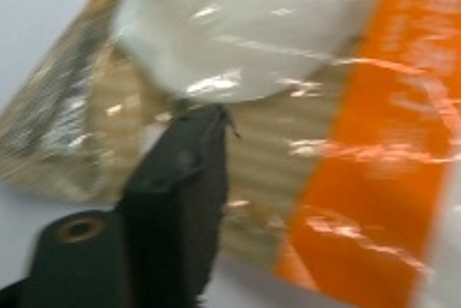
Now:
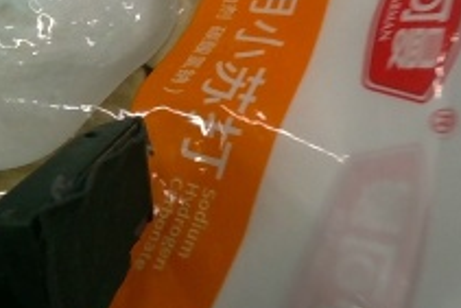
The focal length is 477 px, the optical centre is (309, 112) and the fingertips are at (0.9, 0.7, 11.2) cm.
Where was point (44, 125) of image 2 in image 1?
[276, 68]
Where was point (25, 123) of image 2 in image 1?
[259, 65]
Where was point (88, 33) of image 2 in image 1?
[297, 4]
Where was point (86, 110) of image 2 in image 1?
[319, 58]
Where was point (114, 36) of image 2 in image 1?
[317, 8]
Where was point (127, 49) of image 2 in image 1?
[327, 23]
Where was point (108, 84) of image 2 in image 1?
[326, 45]
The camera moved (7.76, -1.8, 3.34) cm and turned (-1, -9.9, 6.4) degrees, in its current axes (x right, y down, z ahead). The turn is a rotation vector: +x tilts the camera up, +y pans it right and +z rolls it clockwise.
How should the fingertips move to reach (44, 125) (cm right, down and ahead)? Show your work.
Match in image 1: (276, 68)
Lens distortion: small
With the camera's turn undone = (276, 68) rotated by (1, 9.9, -6.4) degrees = (353, 59)
Disparity in x = 353 − 44 = 309 px
Pixels from centre = 353 − 309 = 44 px
Depth = (focal length × move right − pixels from centre × move ahead) / disparity = (477 × 7.76 − 44 × 3.34) / 309 = (3701.52 − 146.96) / 309 = 3554.56 / 309 = 11.5 cm
Right of the camera = (x − centre x) × depth / focal length = (44 − 309) × 11.5 / 477 = -6.4 cm
Down from the camera = (y − centre y) × depth / focal length = (125 − 112) × 11.5 / 477 = 0.3 cm
From the fingertips = (right, down, depth) − fingertips = (-6.4, 0.3, 11.5) − (0.9, 0.7, 11.2) = (-7.3, -0.4, 0.3) cm
Between the fingers? no
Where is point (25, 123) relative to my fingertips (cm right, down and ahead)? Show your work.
Match in image 1: (259, 65)
Lens distortion: small
With the camera's turn undone = (259, 65) rotated by (1, 9.9, -6.4) degrees = (336, 58)
Disparity in x = 336 − 25 = 311 px
Pixels from centre = 336 − 309 = 27 px
Depth = (focal length × move right − pixels from centre × move ahead) / disparity = (477 × 7.76 − 27 × 3.34) / 311 = (3701.52 − 90.18) / 311 = 3611.34 / 311 = 11.6 cm
Right of the camera = (x − centre x) × depth / focal length = (25 − 309) × 11.6 / 477 = -6.9 cm
Down from the camera = (y − centre y) × depth / focal length = (123 − 112) × 11.6 / 477 = 0.3 cm
From the fingertips = (right, down, depth) − fingertips = (-6.9, 0.3, 11.6) − (0.9, 0.7, 11.2) = (-7.8, -0.4, 0.4) cm
Between the fingers? no
